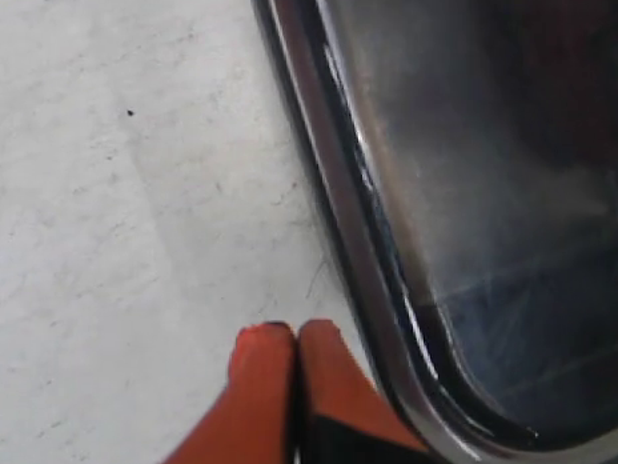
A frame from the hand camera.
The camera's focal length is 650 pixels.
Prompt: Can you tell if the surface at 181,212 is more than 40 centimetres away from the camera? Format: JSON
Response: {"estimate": false}

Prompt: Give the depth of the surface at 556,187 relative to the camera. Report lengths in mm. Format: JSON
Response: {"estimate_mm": 210}

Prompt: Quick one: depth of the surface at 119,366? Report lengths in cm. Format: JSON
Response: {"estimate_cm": 18.7}

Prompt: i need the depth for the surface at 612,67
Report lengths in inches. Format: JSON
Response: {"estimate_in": 8.3}

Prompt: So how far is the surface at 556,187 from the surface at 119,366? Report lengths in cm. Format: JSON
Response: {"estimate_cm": 14.3}

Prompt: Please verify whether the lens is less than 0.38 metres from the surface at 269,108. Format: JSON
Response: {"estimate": true}

